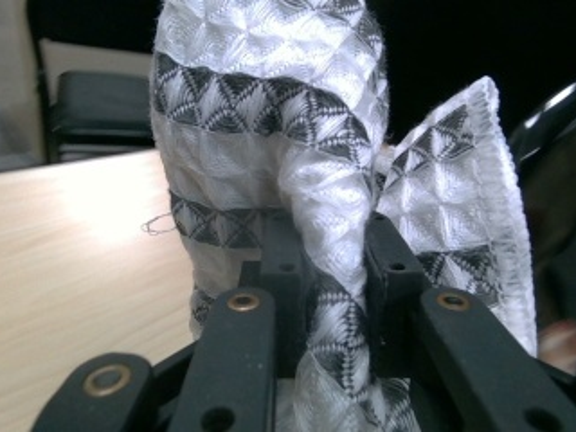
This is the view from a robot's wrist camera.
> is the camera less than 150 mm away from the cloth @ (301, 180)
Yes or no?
yes
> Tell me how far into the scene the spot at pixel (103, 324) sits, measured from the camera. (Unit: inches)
10.8
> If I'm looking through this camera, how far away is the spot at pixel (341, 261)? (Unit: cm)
8.3
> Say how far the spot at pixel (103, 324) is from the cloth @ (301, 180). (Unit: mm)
247
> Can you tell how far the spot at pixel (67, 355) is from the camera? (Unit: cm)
25.1
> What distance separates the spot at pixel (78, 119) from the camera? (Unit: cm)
96.5
